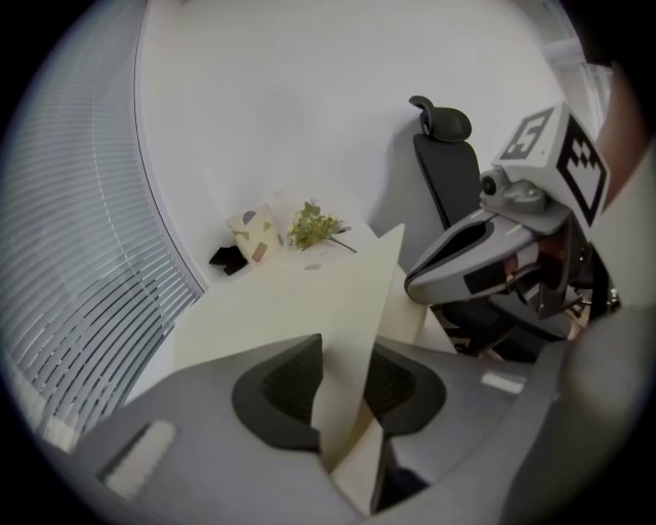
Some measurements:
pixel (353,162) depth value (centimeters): 54.1
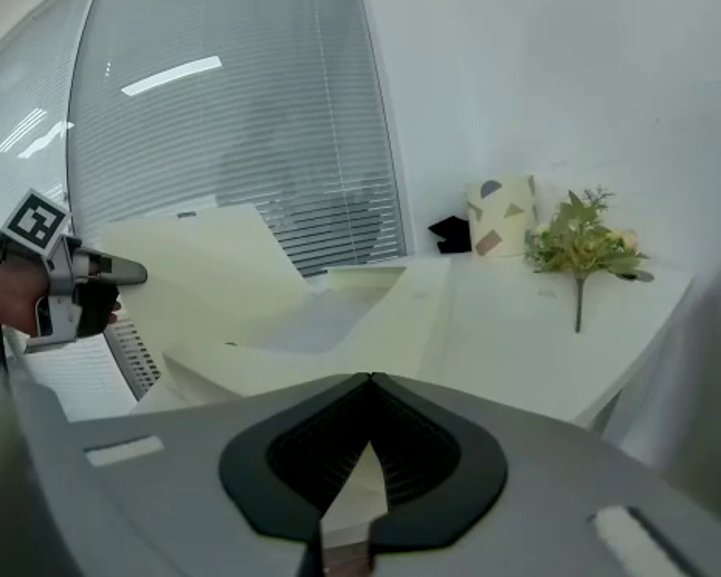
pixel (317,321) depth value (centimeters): 32.5
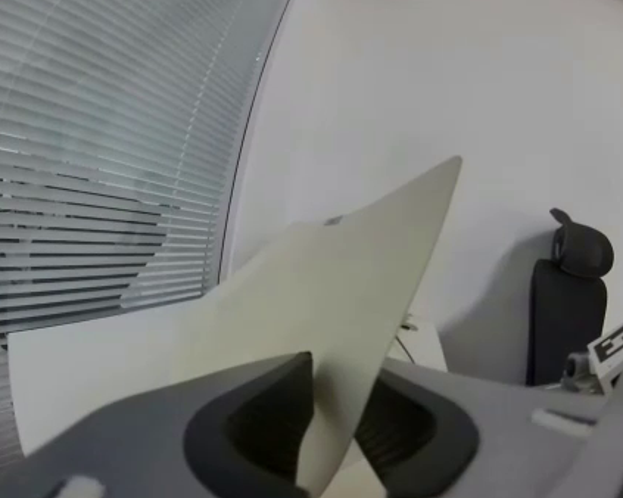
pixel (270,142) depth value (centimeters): 66.2
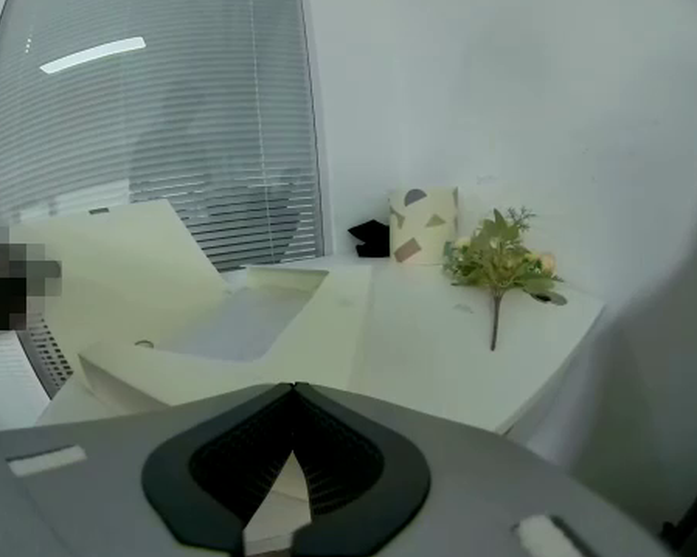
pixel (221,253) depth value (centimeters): 59.7
